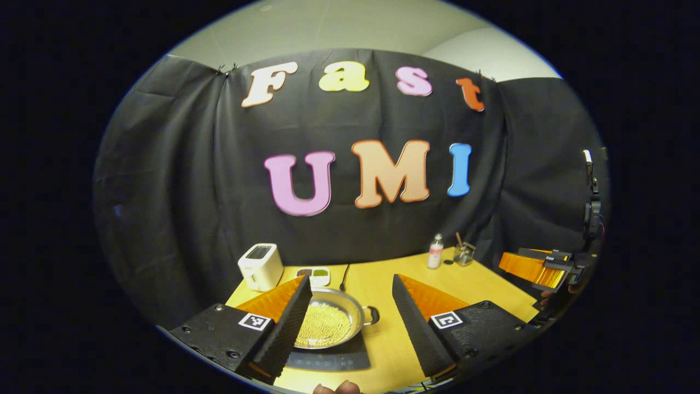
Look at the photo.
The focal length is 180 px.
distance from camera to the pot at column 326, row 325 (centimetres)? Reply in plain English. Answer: The depth of the pot at column 326, row 325 is 36.7 centimetres.
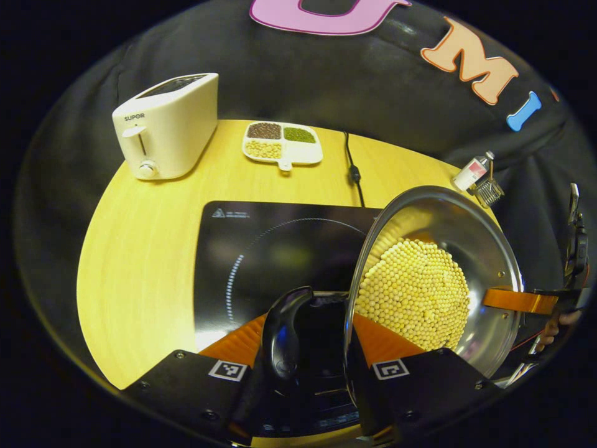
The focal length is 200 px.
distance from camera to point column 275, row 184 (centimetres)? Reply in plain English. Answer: The depth of point column 275, row 184 is 31.4 centimetres.
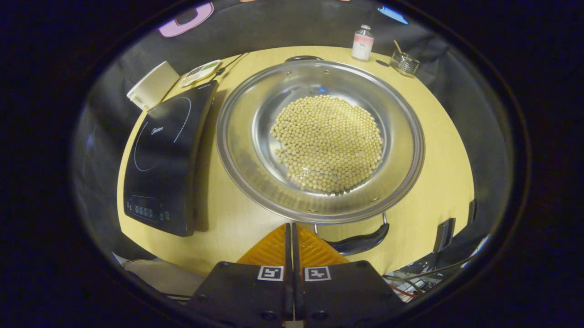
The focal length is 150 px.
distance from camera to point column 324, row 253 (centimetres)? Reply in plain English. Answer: The depth of point column 324, row 253 is 8.5 centimetres.
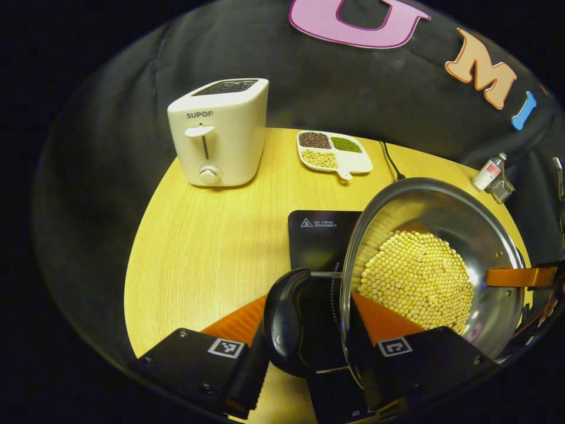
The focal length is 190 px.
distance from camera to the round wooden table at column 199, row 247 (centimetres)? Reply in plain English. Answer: The depth of the round wooden table at column 199, row 247 is 23.1 centimetres.
